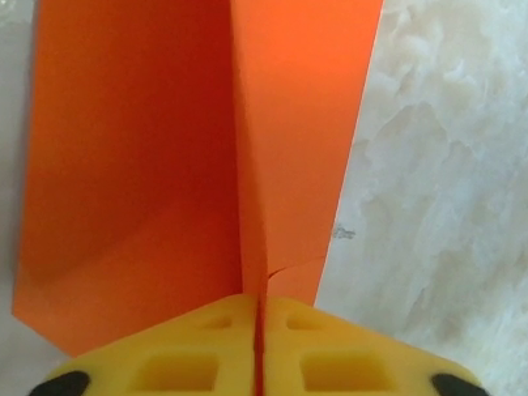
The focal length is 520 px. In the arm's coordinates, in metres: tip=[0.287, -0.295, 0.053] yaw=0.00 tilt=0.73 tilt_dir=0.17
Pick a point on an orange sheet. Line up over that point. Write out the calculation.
Orange sheet: pixel (188, 153)
Where the gripper would land: (157, 240)
Offset right in the picture ~ 0.009 m
Offset up in the picture ~ 0.019 m
Picture right, in the arm's axes = (cos(yaw), sin(yaw)) = (cos(0.00), sin(0.00)) = (1.000, 0.000)
Picture up, in the arm's axes = (-sin(yaw), cos(yaw)) = (0.000, 1.000)
Move = offset right * picture right + offset up * picture up = 0.009 * (1.000, 0.000) + 0.019 * (0.000, 1.000) = (0.009, 0.019) m
New position = tip + move = (0.287, -0.295) + (0.009, 0.019) = (0.296, -0.276) m
Length of the move = sqrt(0.009**2 + 0.019**2) = 0.021 m
Lined up to begin with (within 0.02 m)? 0.021 >= 0.02, so no
